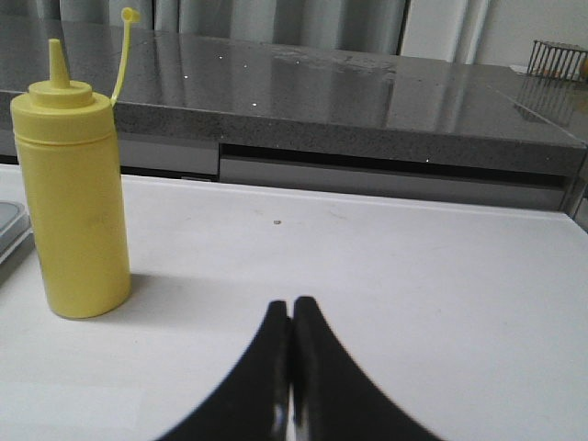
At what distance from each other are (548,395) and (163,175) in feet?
1.579

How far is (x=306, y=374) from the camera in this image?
0.265ft

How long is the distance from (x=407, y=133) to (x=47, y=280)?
411 mm

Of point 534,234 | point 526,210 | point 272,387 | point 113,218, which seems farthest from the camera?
point 526,210

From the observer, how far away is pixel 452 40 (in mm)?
1087

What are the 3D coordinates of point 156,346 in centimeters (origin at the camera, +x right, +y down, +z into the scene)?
(-9.8, 9.9, 33.1)

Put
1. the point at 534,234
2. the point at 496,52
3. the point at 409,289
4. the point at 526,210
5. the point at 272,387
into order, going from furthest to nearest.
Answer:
the point at 496,52 > the point at 526,210 > the point at 534,234 > the point at 409,289 > the point at 272,387

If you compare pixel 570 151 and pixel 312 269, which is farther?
pixel 570 151

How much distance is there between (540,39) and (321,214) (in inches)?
35.23

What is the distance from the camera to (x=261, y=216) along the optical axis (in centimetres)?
52.2

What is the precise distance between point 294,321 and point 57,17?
1.244 meters

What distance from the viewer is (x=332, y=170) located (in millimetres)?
591

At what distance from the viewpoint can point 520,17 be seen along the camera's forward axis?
1074 mm

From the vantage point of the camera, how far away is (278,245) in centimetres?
47.1

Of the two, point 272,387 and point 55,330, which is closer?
point 272,387

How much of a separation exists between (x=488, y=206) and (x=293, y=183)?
0.857 ft

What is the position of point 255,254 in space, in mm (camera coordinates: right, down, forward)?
(-36, 44, 453)

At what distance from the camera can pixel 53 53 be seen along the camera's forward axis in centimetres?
28.4

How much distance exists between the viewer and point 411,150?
56.0 cm

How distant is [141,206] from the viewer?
51.7cm

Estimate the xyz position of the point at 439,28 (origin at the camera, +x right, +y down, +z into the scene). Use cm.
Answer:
(35.1, -43.1, 108.1)

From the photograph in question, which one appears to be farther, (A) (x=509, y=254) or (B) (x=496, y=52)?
(B) (x=496, y=52)

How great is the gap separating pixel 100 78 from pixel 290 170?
29.3 cm
